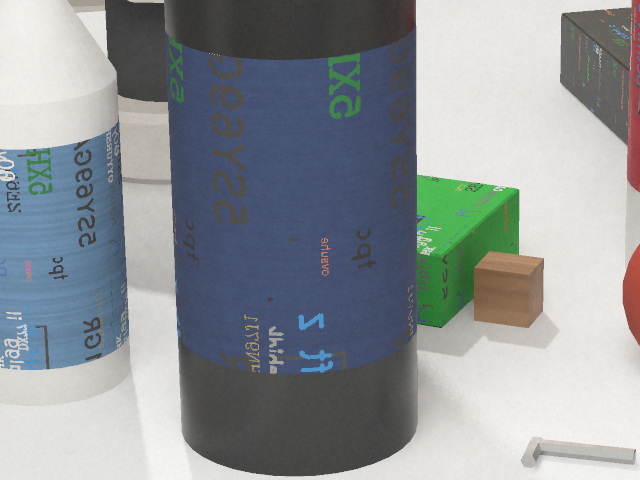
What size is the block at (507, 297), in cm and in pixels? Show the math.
True size ≈ 2.9 cm
Edge pixels: (507, 324), (509, 254)
Size in the image = √((509 − 507)² + (324 − 254)²) = 70 px
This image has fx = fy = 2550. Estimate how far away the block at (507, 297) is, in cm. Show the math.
Distance = focal length × true size / size in the image = 2550 × 2.9 / 70 = 105.6 cm
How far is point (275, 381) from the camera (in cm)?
89.6
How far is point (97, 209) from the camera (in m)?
0.952
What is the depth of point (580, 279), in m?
1.078
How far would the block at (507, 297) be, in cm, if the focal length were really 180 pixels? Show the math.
Distance = focal length × true size / size in the image = 180 × 2.9 / 70 = 7.5 cm
